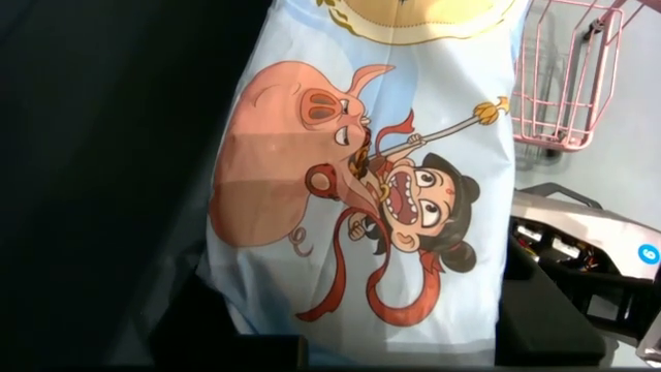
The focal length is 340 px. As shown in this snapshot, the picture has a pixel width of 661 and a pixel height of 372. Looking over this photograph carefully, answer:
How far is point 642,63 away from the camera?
898mm

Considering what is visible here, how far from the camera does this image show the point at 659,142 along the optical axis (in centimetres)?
87.5

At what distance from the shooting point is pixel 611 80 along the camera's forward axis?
878 millimetres

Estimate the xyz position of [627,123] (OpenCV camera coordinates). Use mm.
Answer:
(785, -180, 880)

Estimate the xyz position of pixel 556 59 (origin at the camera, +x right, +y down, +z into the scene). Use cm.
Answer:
(62.3, -36.4, 91.7)

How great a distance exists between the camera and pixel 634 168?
2.917 feet

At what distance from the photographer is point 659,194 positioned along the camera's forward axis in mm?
878

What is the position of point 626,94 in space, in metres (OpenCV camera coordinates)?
(0.790, -0.259, 0.889)

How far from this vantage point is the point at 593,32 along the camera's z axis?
89.1cm

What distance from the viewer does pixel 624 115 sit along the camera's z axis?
88.4 cm

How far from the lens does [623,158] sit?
88.6 centimetres

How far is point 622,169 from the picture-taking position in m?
0.890
